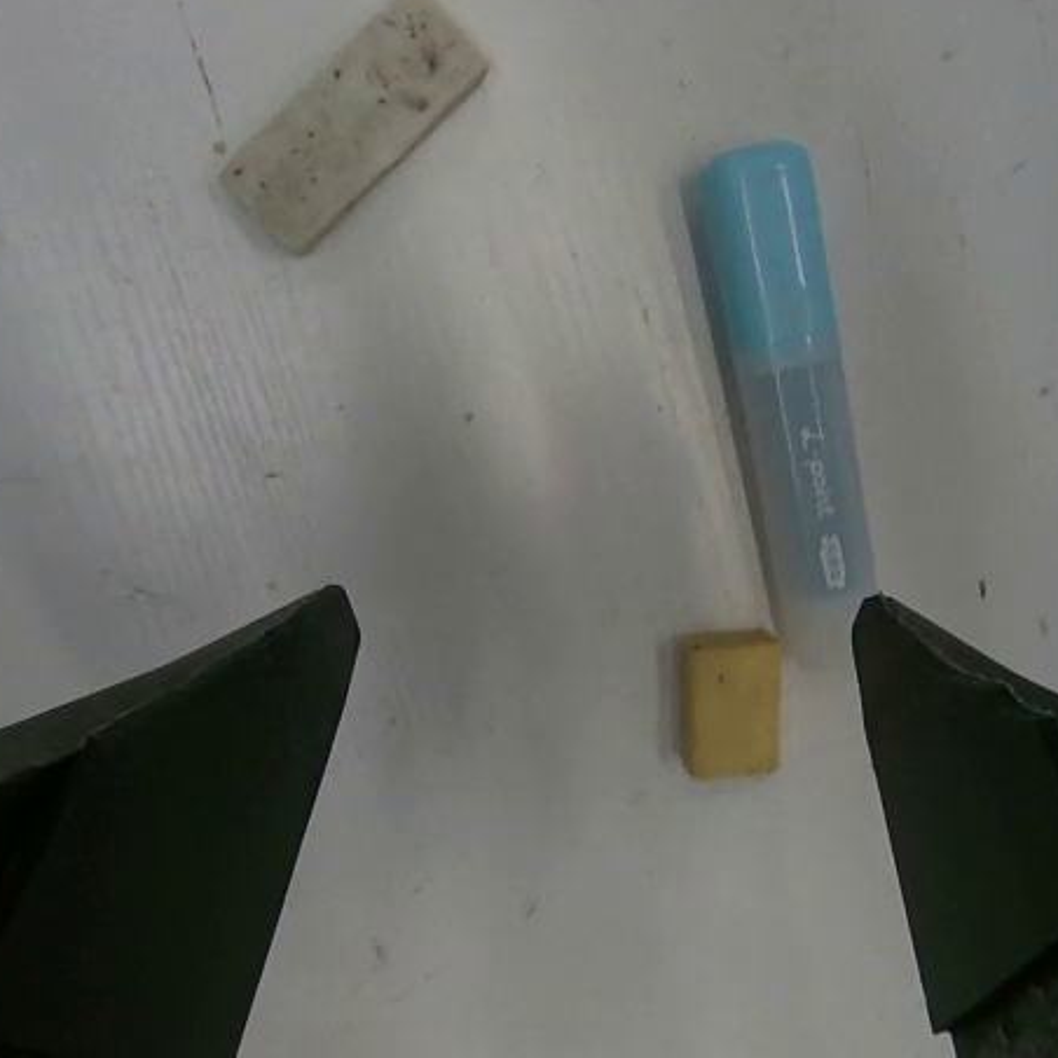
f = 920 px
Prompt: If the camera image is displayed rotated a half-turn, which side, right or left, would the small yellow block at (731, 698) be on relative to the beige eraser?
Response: Left.

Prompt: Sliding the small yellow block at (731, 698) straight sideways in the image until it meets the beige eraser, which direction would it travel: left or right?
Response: Left.

